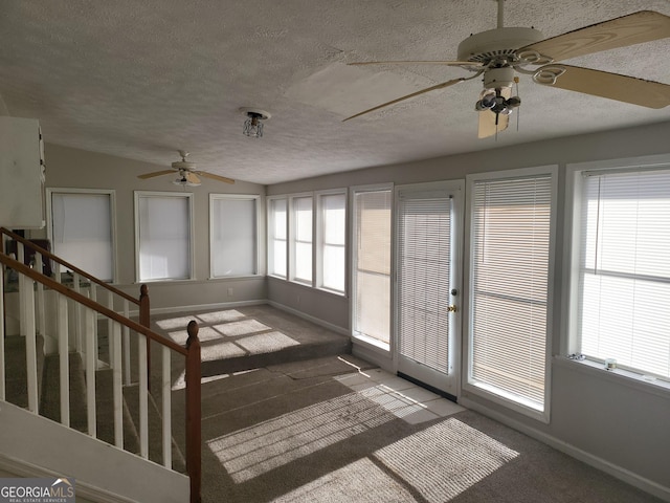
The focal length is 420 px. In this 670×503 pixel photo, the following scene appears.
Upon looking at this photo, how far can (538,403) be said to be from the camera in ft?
11.4

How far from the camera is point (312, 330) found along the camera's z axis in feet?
19.8

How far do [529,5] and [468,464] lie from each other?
2926mm

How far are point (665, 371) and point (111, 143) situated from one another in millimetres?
6183

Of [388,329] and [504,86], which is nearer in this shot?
[504,86]

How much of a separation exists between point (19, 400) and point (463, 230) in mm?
3566

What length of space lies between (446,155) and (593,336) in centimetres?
208

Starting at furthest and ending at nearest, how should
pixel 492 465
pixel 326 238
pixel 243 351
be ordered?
1. pixel 326 238
2. pixel 243 351
3. pixel 492 465

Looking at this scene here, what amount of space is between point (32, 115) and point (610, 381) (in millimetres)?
5694

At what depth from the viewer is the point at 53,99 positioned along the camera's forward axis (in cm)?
363

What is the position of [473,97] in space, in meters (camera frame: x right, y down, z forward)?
(0.86, -0.95, 2.61)

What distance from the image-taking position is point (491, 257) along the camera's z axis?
381cm

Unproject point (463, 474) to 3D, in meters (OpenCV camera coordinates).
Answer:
(0.91, 1.58, 2.98)

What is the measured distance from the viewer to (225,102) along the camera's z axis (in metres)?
3.21

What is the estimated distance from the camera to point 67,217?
636 centimetres

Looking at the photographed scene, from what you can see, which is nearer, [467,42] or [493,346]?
[467,42]

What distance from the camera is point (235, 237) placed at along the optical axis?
780 centimetres

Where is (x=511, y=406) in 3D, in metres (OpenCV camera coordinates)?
(1.53, 1.34, 3.64)

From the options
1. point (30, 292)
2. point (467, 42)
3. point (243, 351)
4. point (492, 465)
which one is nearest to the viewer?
point (467, 42)

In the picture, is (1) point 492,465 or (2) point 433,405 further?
(2) point 433,405

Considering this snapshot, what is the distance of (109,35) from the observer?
2244mm

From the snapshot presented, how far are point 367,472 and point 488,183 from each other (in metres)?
2.60

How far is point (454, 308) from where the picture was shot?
416 centimetres
